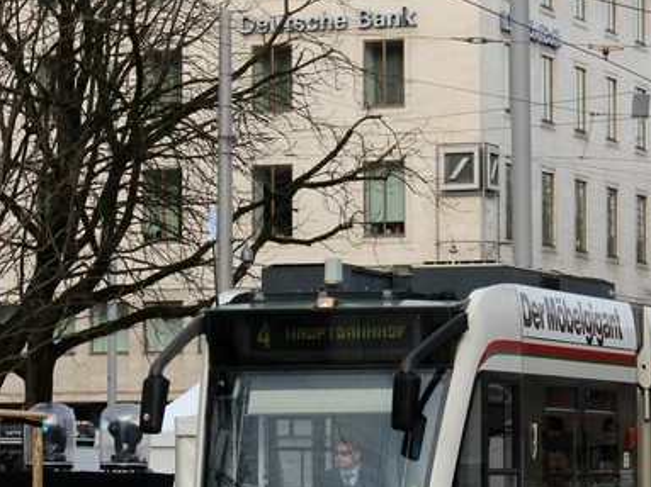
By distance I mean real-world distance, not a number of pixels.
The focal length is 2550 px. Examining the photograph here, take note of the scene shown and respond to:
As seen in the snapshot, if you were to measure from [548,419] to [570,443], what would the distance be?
0.39 metres

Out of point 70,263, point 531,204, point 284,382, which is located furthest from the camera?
point 70,263

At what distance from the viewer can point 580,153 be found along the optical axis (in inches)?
2699

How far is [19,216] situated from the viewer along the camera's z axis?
3368cm

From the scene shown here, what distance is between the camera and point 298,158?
65924 mm

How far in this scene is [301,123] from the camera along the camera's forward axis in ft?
208

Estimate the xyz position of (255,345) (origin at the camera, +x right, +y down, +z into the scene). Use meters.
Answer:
(-0.45, 0.67, 16.73)

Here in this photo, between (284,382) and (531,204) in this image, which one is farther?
(531,204)

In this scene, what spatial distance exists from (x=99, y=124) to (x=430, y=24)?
30.0 m

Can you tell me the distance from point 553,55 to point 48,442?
75.5ft

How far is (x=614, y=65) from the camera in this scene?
7008 cm

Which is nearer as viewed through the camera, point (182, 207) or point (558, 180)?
point (182, 207)

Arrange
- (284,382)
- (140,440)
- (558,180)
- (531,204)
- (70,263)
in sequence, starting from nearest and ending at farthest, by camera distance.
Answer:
(284,382)
(531,204)
(70,263)
(140,440)
(558,180)

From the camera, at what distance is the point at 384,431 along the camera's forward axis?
16.2 m

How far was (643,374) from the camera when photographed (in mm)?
18988

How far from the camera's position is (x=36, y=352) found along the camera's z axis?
118ft

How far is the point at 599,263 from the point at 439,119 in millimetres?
7966

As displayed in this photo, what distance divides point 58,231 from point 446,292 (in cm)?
1841

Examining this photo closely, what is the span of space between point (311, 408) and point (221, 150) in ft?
50.9

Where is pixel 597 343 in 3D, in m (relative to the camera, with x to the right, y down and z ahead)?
(1.95, 0.72, 18.23)

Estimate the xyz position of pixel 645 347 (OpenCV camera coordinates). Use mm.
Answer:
(2404, 782, 19078)

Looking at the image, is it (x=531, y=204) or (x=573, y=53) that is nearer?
(x=531, y=204)

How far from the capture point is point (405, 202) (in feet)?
215
